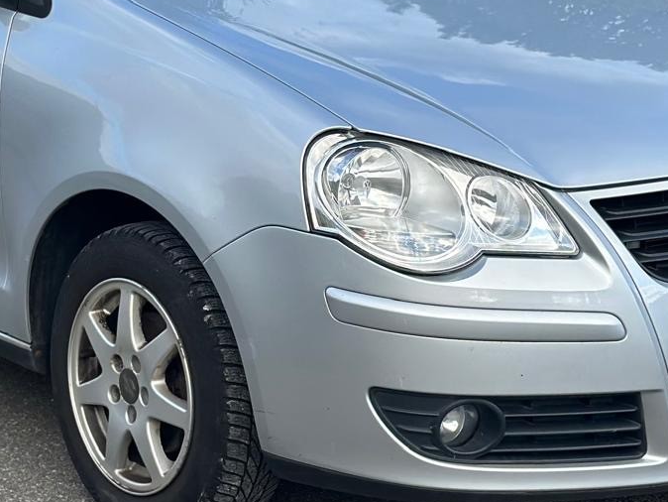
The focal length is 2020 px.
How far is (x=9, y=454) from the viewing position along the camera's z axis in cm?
486

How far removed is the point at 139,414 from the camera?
430 cm

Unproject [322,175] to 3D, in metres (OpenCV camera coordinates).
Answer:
(-0.02, -0.15, 3.89)

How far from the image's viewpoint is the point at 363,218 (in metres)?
3.87

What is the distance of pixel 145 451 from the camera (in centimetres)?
429

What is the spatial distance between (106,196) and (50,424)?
0.94 metres

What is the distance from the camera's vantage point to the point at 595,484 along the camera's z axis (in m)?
3.97

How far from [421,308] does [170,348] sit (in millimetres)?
629

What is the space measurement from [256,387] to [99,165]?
611 millimetres

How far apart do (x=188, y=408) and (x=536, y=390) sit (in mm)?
746

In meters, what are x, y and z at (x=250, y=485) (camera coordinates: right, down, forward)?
(-0.17, 0.48, 4.15)

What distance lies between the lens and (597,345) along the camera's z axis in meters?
3.84

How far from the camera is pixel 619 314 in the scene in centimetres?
384

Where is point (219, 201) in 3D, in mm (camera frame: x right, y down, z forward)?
(-225, -96, 3984)

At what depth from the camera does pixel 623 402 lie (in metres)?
3.93

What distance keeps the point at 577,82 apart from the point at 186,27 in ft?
2.68

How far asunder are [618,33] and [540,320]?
943mm

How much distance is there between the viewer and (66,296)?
4386 mm
